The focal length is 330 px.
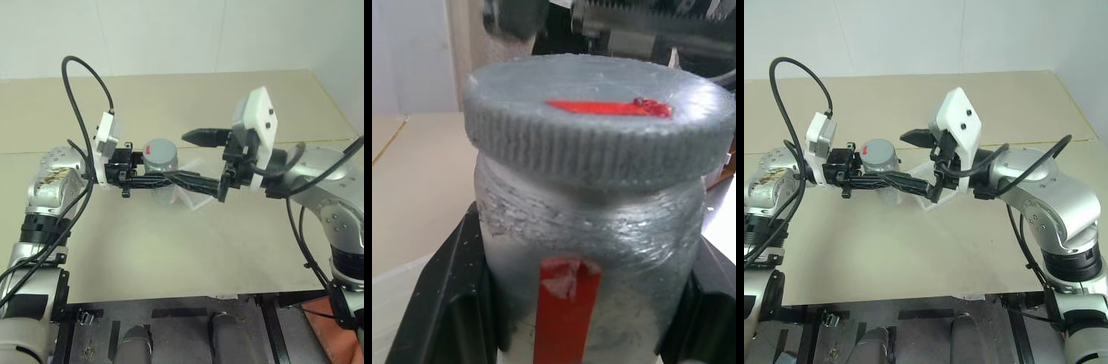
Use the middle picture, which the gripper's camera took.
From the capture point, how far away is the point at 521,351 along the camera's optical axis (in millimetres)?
67

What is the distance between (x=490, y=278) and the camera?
0.064 meters

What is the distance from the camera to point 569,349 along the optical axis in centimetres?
6.2

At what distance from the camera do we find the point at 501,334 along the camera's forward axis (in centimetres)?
6.8

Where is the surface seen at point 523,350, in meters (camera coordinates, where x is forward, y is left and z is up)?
(0.066, 0.006, -0.035)

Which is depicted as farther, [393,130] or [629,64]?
[393,130]

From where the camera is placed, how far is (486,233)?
0.200 feet

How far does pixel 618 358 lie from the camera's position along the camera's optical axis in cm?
6.5

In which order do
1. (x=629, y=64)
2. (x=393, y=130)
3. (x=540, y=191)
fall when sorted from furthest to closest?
(x=393, y=130) → (x=629, y=64) → (x=540, y=191)

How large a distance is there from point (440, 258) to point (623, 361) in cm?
4.2

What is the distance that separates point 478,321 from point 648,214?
0.037m

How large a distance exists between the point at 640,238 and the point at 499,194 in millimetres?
25

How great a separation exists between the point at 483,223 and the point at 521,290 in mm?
14

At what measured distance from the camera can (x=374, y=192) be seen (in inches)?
15.33

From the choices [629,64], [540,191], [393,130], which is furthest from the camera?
[393,130]

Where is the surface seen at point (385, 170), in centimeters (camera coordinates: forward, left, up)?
(43.8, 23.4, 1.6)

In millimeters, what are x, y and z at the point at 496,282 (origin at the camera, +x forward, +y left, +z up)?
(63, 11, -20)

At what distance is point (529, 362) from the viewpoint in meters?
0.067

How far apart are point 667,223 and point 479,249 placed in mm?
37

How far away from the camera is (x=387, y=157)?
18.43 inches

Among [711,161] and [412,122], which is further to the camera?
[412,122]

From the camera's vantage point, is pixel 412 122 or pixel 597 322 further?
pixel 412 122

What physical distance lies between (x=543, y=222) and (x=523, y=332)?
0.083ft
